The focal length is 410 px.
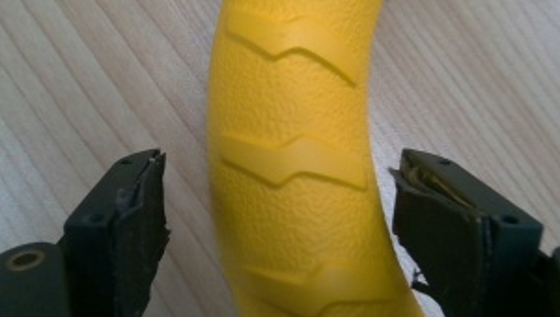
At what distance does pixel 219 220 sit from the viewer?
3.66 inches

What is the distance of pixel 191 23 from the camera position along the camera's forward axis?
127 millimetres

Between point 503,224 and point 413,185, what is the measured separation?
0.025 m

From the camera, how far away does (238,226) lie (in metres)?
0.087

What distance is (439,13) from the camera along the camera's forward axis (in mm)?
134

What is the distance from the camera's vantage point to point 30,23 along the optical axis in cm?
12.3

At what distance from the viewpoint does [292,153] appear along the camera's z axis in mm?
83

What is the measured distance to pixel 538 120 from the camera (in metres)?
0.133

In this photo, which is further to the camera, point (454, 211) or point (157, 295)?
point (157, 295)

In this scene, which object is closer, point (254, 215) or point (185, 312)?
point (254, 215)

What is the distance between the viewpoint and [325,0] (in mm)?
88

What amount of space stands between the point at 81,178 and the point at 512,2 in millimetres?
148

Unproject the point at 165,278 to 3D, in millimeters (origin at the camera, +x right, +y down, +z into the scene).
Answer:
(-34, 36, 119)

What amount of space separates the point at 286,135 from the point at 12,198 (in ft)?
0.298

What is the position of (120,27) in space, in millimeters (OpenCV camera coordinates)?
(-51, -42, 125)

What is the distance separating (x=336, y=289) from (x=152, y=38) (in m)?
0.093

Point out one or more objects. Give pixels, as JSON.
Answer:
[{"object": "ring", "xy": [299, 155]}]
